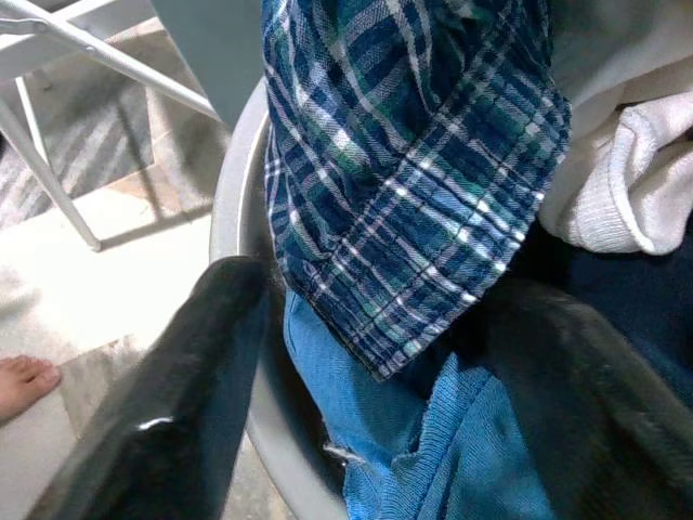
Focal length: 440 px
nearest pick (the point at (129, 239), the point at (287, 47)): the point at (287, 47)
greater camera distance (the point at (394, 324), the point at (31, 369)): the point at (31, 369)
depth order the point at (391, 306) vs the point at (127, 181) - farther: the point at (127, 181)
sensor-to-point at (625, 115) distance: 0.105 metres
